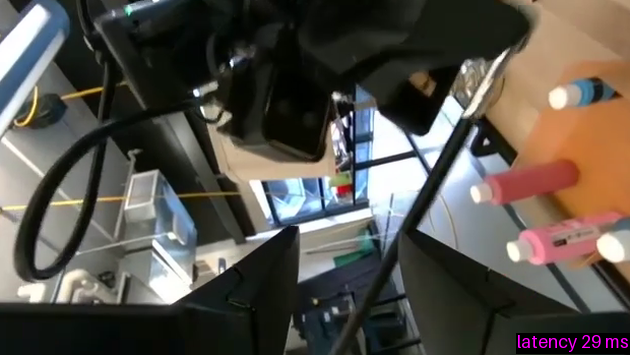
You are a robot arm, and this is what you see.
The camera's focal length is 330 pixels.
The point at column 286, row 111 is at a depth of 18 centimetres.
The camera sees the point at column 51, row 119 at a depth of 257 centimetres.
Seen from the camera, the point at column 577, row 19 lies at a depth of 47 centimetres.
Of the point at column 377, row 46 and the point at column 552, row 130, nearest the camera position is the point at column 377, row 46.
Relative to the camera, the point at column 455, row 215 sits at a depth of 280 centimetres.
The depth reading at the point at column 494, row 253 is 233 centimetres.
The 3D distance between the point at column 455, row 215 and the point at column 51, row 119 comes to 336 centimetres.
